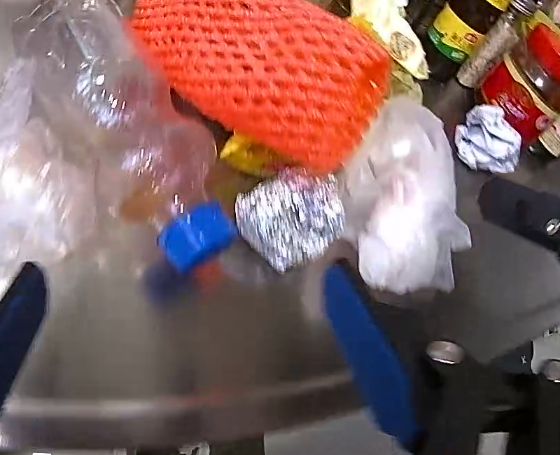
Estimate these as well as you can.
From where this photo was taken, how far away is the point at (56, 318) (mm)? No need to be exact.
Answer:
164 millimetres
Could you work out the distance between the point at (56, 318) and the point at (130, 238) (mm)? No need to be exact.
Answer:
53 millimetres
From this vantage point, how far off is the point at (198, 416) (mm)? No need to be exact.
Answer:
173 millimetres
